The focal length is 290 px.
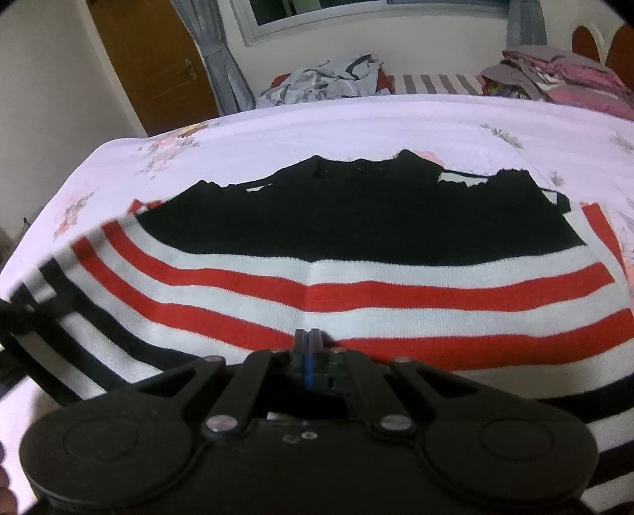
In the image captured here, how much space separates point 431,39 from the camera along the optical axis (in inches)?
46.44

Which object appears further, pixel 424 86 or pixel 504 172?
pixel 424 86

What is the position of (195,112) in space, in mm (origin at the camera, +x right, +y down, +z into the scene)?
(-881, -1190, 1884)

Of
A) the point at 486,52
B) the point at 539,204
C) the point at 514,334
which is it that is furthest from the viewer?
the point at 486,52

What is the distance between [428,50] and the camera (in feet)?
4.048

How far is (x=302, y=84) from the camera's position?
1089 millimetres

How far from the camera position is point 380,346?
0.458ft

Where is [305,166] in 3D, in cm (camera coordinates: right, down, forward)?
(-0.6, -10.4, 28.8)

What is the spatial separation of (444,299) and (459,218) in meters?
0.074

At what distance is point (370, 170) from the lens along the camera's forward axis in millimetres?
261

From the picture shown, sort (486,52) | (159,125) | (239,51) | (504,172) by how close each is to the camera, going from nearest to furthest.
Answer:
(504,172), (486,52), (239,51), (159,125)

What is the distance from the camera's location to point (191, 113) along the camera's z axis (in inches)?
74.59

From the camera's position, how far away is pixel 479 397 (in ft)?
0.198

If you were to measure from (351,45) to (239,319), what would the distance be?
1.804 m

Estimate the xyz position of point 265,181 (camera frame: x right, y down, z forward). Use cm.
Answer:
(-4.7, -9.1, 29.4)

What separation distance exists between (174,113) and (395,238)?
2.416m

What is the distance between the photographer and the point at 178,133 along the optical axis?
0.529 metres

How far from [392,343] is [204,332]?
115 mm

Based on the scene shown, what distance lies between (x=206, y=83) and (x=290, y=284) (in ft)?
6.988

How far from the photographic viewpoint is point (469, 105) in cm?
31.7

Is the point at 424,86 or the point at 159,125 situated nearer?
the point at 424,86

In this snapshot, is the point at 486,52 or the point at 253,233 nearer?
the point at 253,233

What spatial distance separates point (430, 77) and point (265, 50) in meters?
1.022
